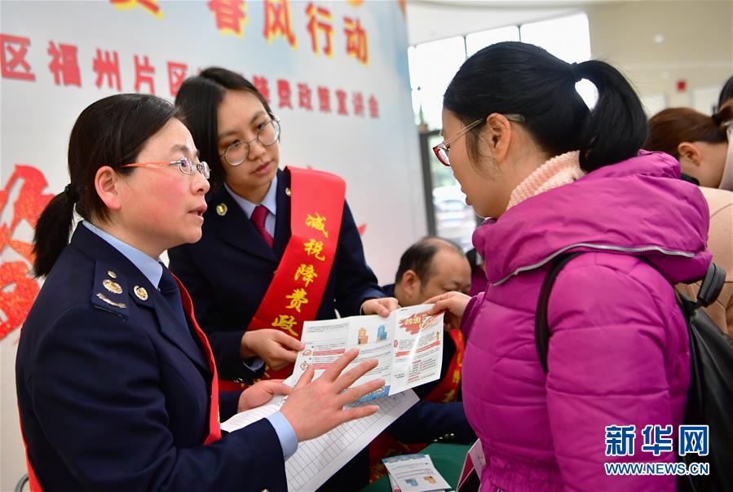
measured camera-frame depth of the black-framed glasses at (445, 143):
1.37 m.
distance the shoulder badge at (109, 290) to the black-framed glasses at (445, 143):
0.50 m.
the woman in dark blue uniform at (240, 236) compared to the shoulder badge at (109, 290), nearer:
The shoulder badge.
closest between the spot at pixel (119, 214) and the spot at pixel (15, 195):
The spot at pixel (119, 214).
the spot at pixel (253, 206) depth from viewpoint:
1.87 m.
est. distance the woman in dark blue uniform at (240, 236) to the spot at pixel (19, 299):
0.54 m.
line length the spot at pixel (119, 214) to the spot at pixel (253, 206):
0.49 m.
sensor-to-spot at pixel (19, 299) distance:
2.03 m.
